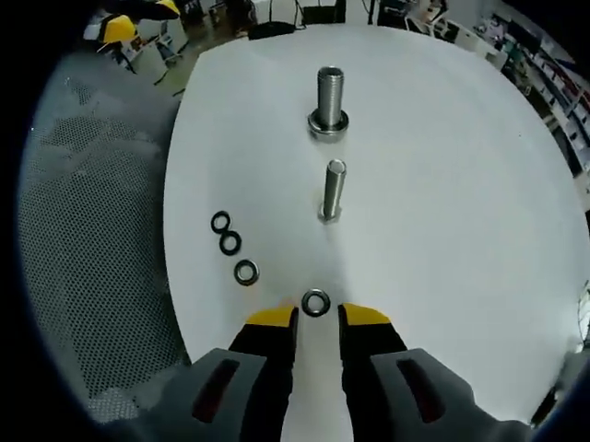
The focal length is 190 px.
Q1. What is the depth value of the whole tabletop at 442,184?
A1. around 15.3cm

Q2. How far does the washer at 315,302 lie from the point of view of this shot?
A2. around 12.5cm

Q3. How much farther away does the point at 446,177 sit than the point at 274,288?
A3. around 2.7cm

Q4. Please determine whether the point at 317,384 is closer to the camera than the point at 159,147.
A4. yep

